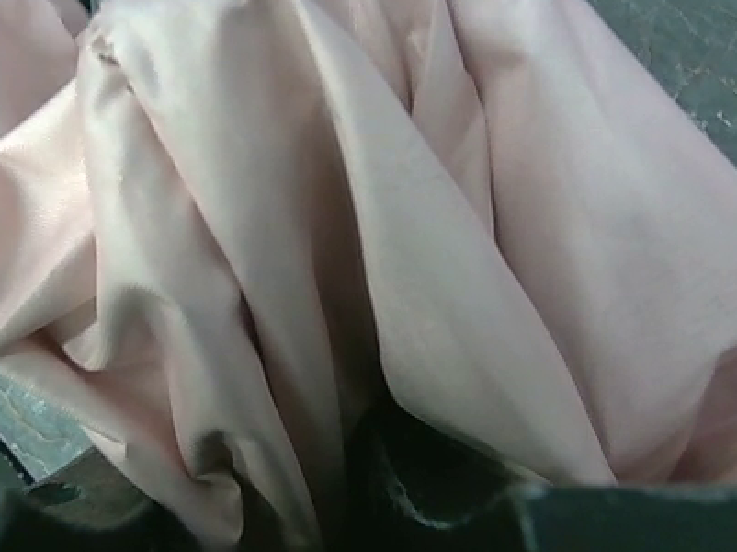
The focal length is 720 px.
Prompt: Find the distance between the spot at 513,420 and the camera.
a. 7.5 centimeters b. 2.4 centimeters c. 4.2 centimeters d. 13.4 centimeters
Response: a

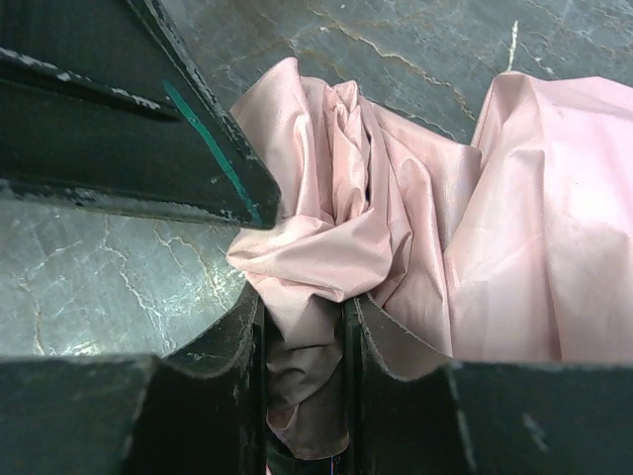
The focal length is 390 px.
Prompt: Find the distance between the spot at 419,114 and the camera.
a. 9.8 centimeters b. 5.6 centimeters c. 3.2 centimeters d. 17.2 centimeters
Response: d

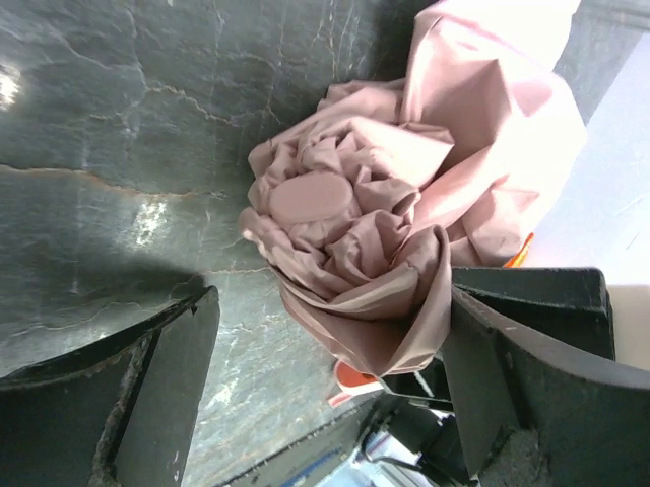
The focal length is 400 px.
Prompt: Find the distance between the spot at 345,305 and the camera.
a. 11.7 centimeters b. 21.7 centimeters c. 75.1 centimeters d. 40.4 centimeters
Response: a

